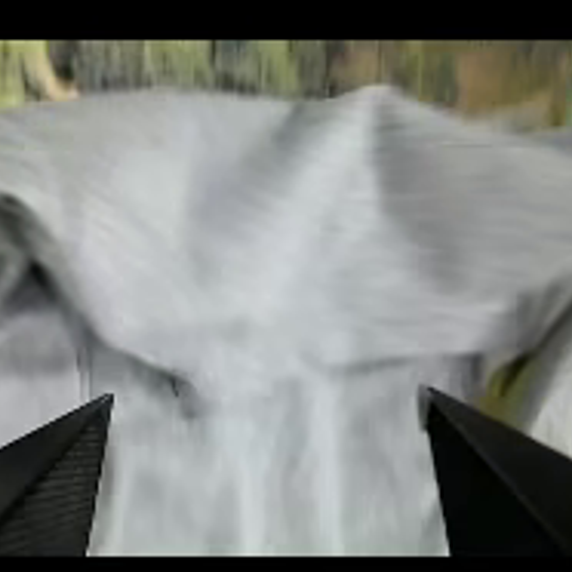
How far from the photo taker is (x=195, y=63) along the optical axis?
1.155 feet

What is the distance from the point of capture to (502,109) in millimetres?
519

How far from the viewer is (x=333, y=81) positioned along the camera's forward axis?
1.351 ft

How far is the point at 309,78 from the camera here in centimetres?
39.9

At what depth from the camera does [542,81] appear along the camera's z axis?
21.41 inches

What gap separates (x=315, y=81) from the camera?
0.403m

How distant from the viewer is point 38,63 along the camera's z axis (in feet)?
0.992

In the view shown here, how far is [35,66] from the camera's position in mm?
302
